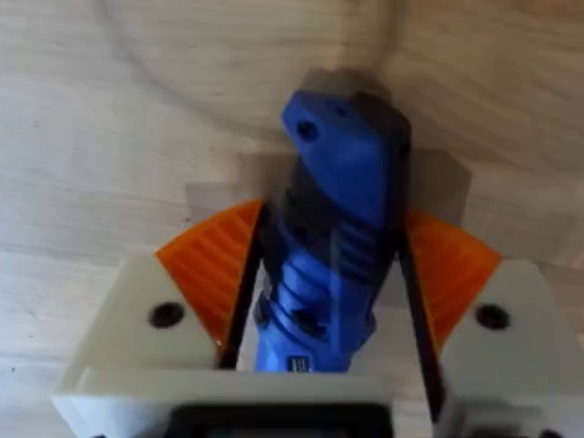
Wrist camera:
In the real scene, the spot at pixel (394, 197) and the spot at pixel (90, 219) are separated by 0.139m, point to point.
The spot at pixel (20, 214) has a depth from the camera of 0.213m.
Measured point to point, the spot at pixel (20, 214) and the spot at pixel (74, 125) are 0.059m apart.
